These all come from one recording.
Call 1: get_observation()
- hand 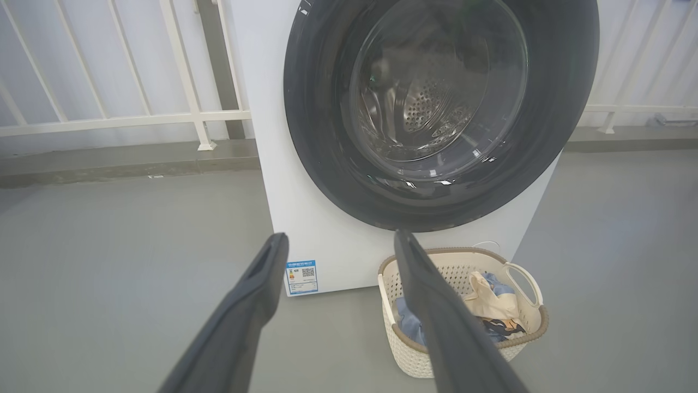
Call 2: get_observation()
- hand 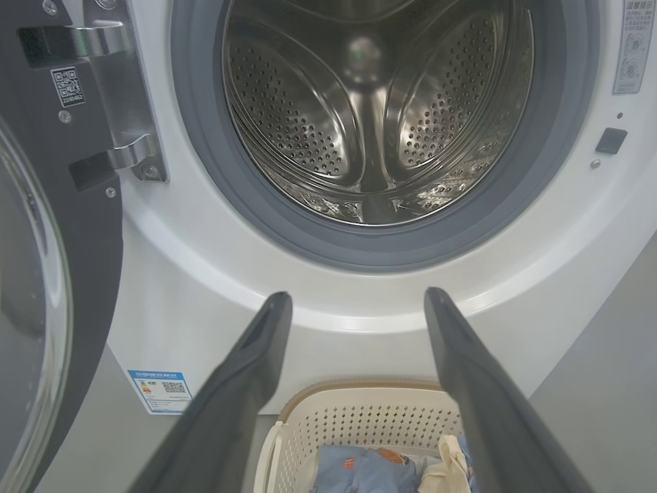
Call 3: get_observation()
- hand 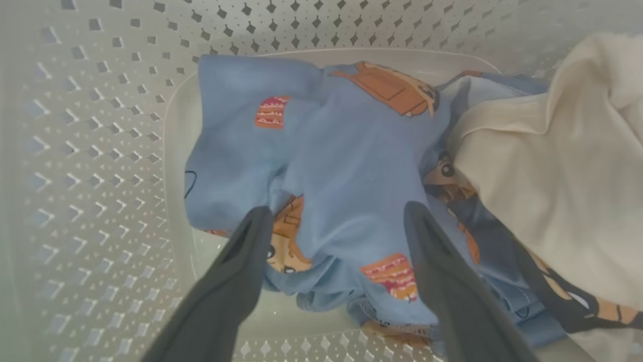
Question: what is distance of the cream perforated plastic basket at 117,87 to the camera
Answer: 0.149 m

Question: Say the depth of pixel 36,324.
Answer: 0.118 m

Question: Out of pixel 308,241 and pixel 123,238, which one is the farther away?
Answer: Pixel 123,238

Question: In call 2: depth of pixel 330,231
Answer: 0.355 m

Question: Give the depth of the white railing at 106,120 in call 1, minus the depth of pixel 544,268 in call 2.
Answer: 0.740 m

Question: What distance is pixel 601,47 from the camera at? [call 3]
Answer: 0.096 m

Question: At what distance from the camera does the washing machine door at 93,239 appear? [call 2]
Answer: 0.236 m

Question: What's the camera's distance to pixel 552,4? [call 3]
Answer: 0.137 m

